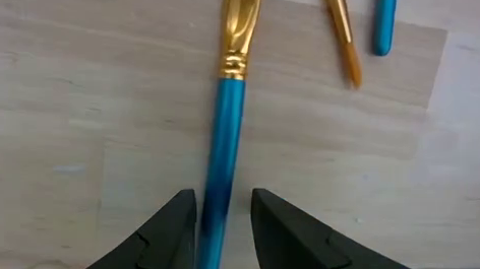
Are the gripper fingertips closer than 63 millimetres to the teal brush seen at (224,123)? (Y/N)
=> Y
